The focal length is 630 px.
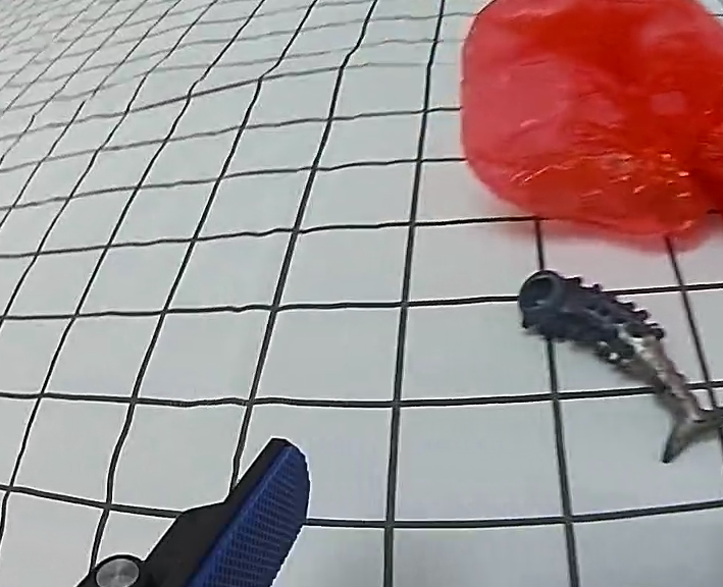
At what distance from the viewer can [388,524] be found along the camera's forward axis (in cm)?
15.9

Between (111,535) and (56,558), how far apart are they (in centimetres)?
2.4

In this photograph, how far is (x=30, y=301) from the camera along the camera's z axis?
254 millimetres

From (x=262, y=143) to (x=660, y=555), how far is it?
241mm

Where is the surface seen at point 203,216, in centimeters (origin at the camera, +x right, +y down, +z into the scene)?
(-7.0, -3.2, 26.4)

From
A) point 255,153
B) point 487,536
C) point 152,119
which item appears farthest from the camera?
point 152,119

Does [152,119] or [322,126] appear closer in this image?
[322,126]

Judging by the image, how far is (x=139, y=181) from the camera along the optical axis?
0.966 feet

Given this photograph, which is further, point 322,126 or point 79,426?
point 322,126

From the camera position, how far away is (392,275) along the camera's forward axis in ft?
0.716

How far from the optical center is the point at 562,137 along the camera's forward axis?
0.611ft

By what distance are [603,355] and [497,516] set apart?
2.37 inches

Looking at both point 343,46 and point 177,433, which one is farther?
point 343,46

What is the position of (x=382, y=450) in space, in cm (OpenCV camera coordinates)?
(0.5, 4.4, 17.4)

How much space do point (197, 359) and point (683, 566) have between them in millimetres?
163

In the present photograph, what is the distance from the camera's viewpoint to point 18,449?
202 millimetres

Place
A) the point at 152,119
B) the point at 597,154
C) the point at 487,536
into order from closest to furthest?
the point at 487,536 → the point at 597,154 → the point at 152,119

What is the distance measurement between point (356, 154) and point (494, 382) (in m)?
0.131

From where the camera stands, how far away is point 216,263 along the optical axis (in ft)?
0.793

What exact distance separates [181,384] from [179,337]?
0.020 m

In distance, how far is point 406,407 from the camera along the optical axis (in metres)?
0.182

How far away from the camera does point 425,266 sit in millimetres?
217

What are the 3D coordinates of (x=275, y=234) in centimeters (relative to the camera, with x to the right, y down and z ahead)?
(-3.4, -2.2, 24.5)
